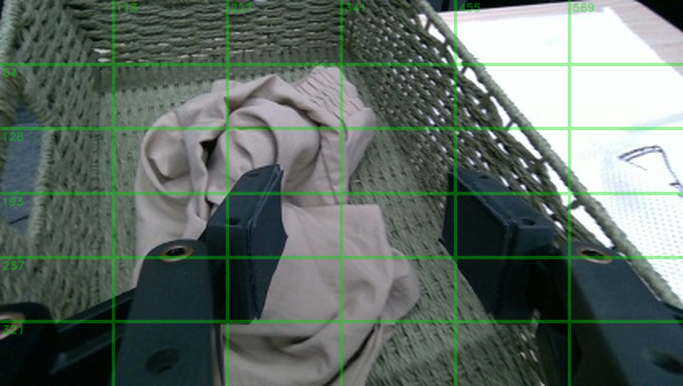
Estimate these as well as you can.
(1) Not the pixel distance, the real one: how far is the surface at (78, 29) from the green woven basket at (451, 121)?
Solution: 31.9 centimeters
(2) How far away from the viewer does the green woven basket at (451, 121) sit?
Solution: 24.2 centimeters
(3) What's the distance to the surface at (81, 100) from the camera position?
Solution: 27.2 centimeters
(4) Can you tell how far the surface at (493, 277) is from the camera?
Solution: 8.2 centimeters
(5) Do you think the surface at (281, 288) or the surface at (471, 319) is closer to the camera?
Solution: the surface at (281, 288)
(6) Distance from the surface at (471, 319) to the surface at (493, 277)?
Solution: 17.9 centimeters
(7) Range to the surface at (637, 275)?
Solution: 6.5 centimeters
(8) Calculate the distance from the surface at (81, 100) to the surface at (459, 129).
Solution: 28.9 centimeters
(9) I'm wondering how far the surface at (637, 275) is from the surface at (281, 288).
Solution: 13.7 centimeters
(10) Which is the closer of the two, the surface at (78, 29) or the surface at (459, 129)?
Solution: the surface at (459, 129)
